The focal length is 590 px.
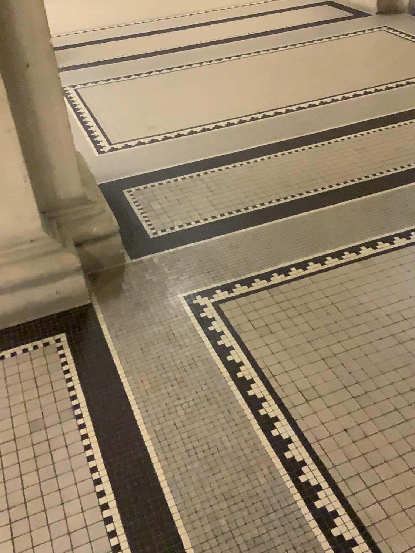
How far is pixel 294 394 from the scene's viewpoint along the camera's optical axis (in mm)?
1808

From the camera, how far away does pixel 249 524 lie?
1484mm

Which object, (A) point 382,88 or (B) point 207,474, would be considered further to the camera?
(A) point 382,88

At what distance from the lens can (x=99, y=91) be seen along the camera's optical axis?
4.07 m

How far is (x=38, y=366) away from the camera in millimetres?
1979

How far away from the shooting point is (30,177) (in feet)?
6.86

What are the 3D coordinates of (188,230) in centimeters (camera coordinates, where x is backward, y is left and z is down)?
(-259, 8, -20)

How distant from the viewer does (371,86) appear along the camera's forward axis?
3833 mm

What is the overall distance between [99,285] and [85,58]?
3.06 m

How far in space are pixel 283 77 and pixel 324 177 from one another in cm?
147

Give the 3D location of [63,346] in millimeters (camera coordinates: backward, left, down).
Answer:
(-2044, 493, 240)

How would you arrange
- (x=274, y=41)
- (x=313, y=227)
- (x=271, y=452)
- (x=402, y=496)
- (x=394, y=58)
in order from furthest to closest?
1. (x=274, y=41)
2. (x=394, y=58)
3. (x=313, y=227)
4. (x=271, y=452)
5. (x=402, y=496)

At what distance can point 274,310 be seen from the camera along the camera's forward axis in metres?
2.12

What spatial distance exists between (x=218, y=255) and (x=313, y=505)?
1142mm

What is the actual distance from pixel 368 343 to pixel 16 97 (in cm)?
143

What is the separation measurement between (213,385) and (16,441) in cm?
60

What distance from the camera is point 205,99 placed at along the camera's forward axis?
150 inches

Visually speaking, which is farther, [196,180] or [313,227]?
[196,180]

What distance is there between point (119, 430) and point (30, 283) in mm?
674

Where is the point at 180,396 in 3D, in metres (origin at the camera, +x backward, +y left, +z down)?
(-1.83, 0.08, 0.37)

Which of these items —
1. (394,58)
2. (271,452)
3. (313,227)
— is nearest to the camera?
(271,452)

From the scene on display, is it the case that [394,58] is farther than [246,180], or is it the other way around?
[394,58]

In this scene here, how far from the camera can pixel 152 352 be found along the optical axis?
1.99 m
